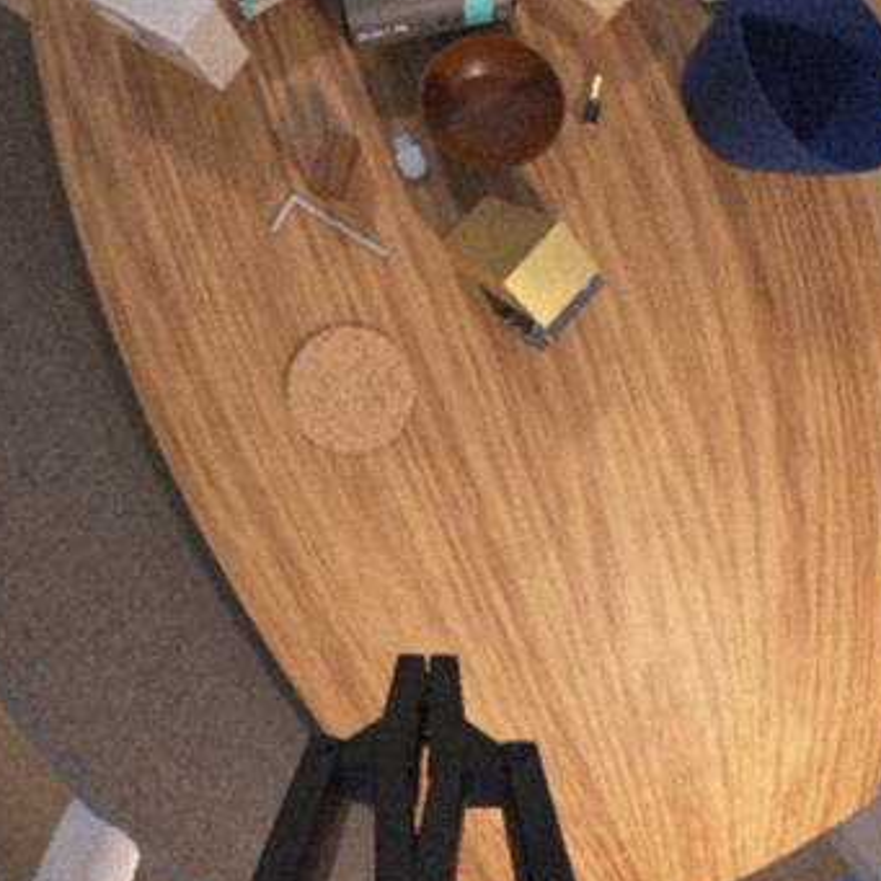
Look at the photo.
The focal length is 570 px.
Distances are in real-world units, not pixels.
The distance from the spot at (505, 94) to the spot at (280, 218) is 0.19 metres.
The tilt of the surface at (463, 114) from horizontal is 0 degrees.
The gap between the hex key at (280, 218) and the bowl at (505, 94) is 0.08 metres.
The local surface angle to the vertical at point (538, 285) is 64 degrees.
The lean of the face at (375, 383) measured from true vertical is 90 degrees.
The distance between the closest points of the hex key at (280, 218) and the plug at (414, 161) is 0.05 metres.
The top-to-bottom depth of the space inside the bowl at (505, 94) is 0.03 metres.
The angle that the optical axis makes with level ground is 75 degrees.
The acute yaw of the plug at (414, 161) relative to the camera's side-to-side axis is 67 degrees.
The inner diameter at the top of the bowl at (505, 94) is 0.10 metres.
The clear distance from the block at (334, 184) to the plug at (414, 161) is 0.02 metres.
